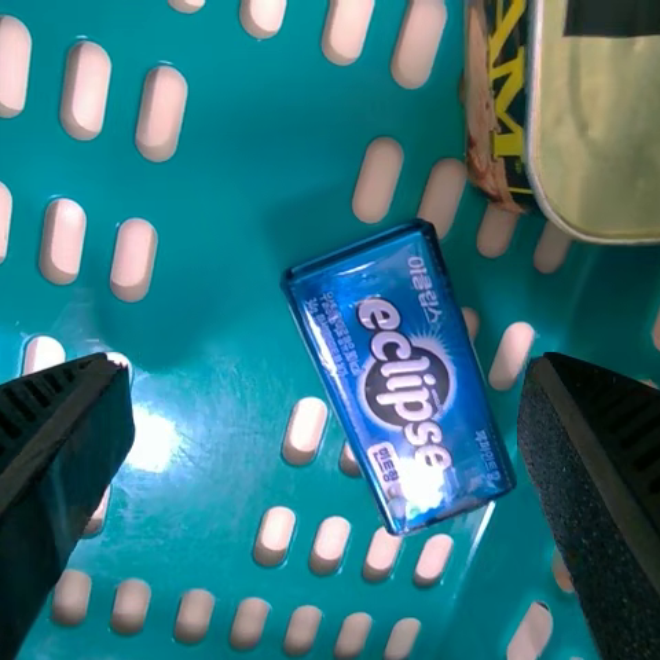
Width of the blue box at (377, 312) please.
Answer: The blue box at (377, 312): about 3.8 centimetres.
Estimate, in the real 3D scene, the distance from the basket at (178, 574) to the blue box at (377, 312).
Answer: Straight line: 11.0 centimetres.
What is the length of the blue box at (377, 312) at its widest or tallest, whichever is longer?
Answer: About 7.7 centimetres.
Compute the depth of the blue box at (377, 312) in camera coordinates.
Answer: Looks like 13.0 centimetres.
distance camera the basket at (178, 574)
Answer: The basket at (178, 574) sits about 16.9 centimetres away.
